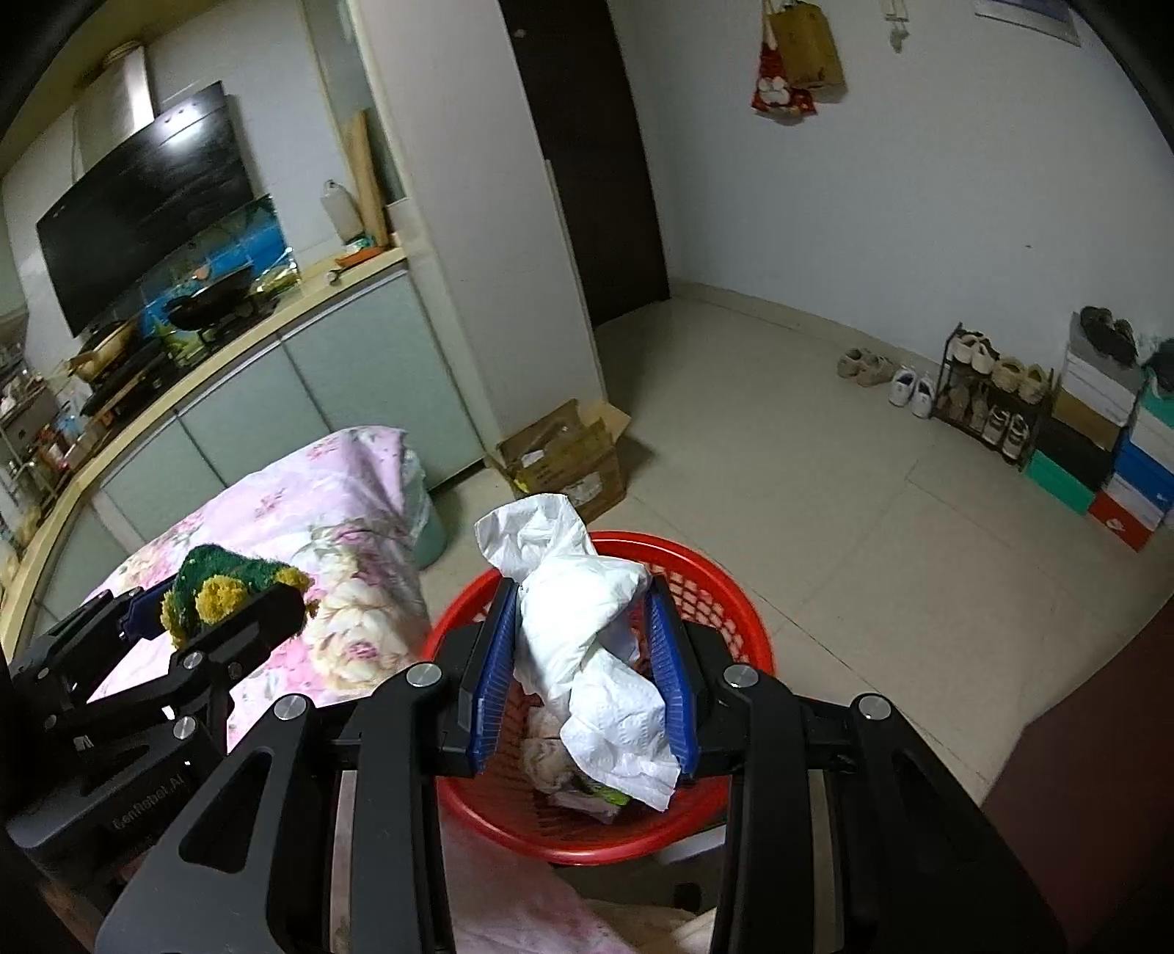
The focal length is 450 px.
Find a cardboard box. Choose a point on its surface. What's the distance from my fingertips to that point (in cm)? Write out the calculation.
Where the fingertips would meet: at (586, 606), depth ~ 12.9 cm
Cardboard box: at (564, 452), depth ~ 107.9 cm
Forward = object depth - fingertip depth = 107.9 - 12.9 = 95.0 cm
Right of the fingertips ~ -4.4 cm
Down from the fingertips ~ -10.7 cm
Straight-line distance = sqrt(forward**2 + right**2 + down**2) = sqrt(95.0**2 + (-4.4)**2 + (-10.7)**2) = 95.7 cm
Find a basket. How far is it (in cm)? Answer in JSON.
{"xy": [499, 803], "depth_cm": 21.3}
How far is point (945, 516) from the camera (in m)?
0.925
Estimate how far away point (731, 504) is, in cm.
115.1
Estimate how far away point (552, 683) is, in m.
0.094
